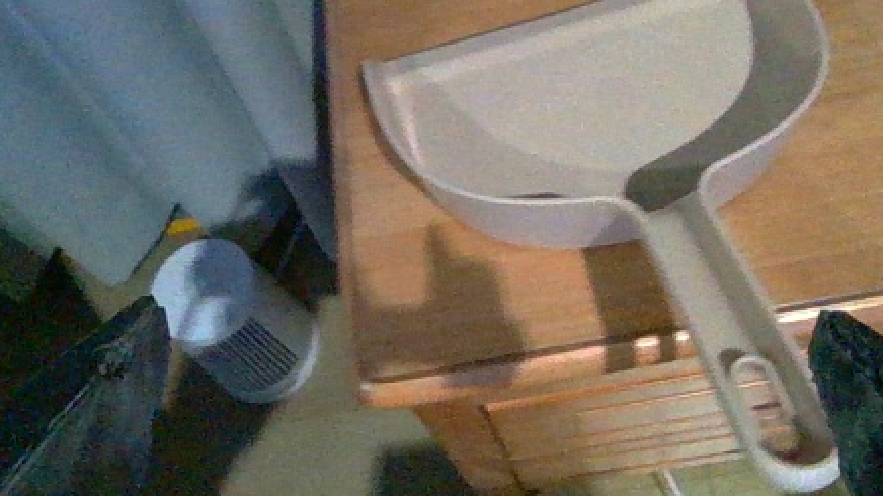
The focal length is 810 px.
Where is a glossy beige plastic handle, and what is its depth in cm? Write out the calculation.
Location: (770, 403)
Edges: (703, 363), (777, 326)
Apparent size = sqrt((777 - 703)**2 + (363 - 326)**2) = 83 px
Physical size ~ 2.8 cm
Distance = focal length * physical size / apparent size = 810 * 2.8 / 83 = 27.3 cm
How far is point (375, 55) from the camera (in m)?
0.47
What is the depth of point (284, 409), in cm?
91.4
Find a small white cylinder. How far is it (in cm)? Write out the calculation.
Location: (239, 324)
Edges: (196, 360), (275, 281)
Apparent size = sqrt((275 - 196)**2 + (360 - 281)**2) = 112 px
Physical size ~ 11.2 cm
Distance = focal length * physical size / apparent size = 810 * 11.2 / 112 = 81.0 cm
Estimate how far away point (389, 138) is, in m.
0.42
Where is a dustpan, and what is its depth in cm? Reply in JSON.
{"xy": [600, 122], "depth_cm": 42.8}
